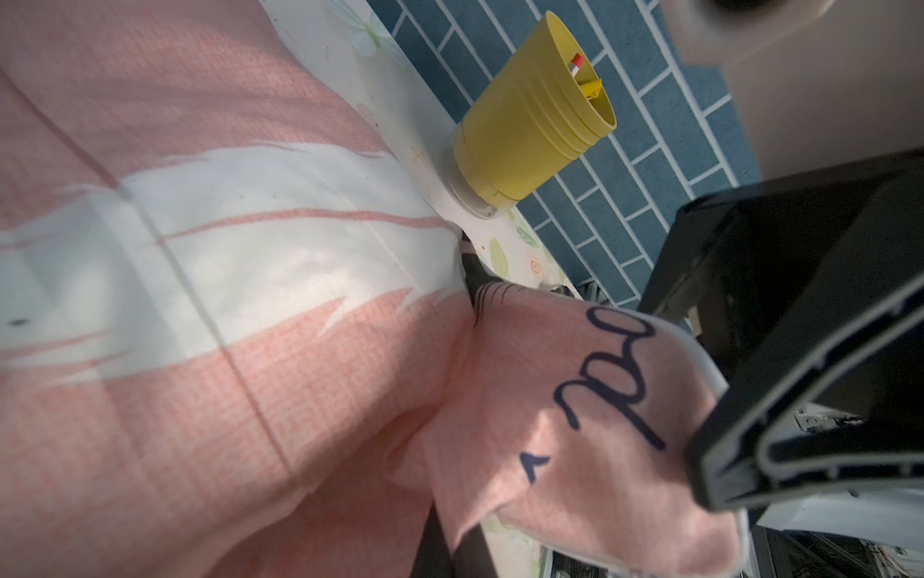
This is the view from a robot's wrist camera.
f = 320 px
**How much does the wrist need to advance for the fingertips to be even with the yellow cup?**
That'd be 0.278 m.

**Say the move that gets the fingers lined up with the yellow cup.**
0.073 m right and 0.091 m up to line up with the yellow cup.

